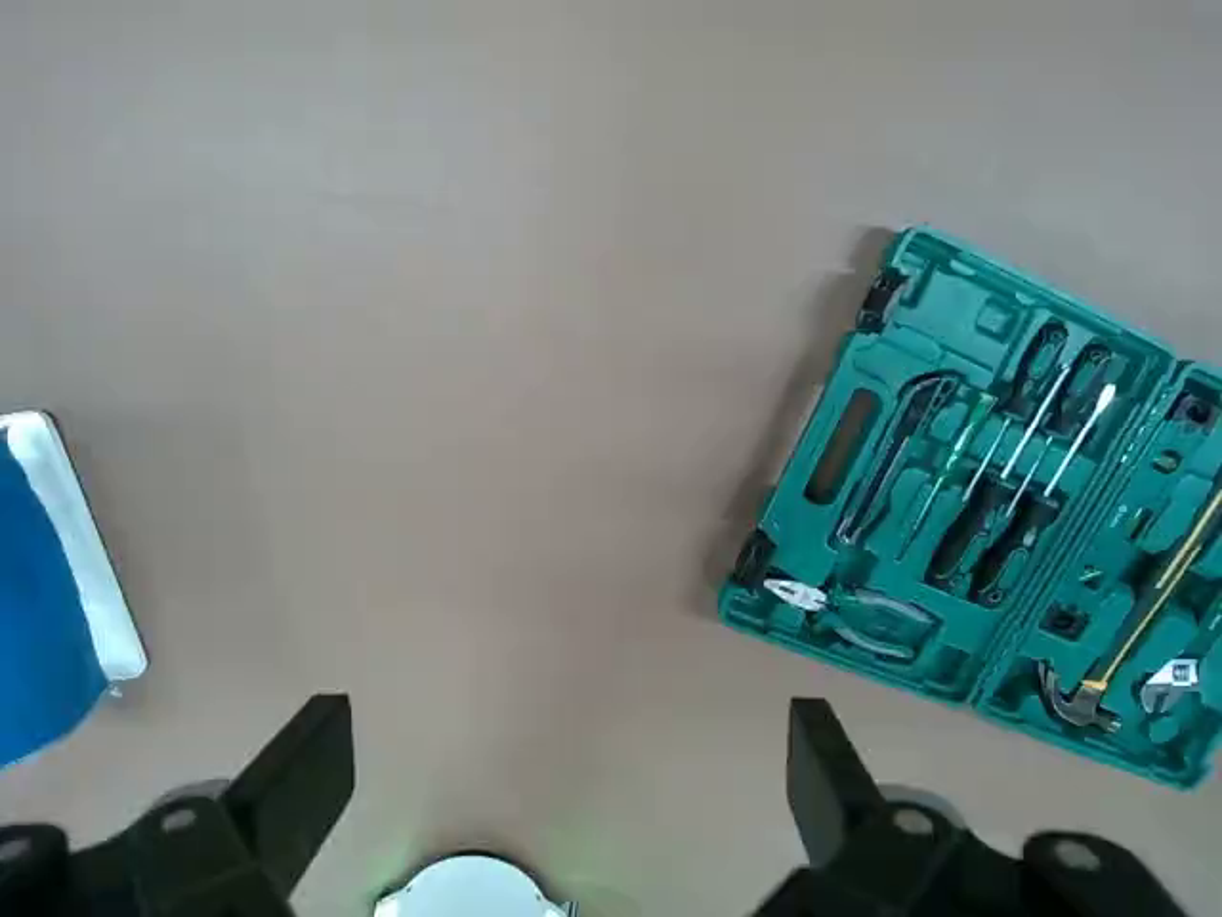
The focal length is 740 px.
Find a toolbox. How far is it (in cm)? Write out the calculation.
Pixel: (986, 533)
Edges: (955, 704), (1099, 311)
Size in the image = √((1099 - 955)² + (704 - 311)²) = 419 px
True size ≈ 36.1 cm
Distance from the camera = focal length × true size / size in the image = 740 × 36.1 / 419 = 63.8 cm
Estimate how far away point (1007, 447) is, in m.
0.611
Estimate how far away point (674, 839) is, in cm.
73.5
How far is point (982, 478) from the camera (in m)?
0.616
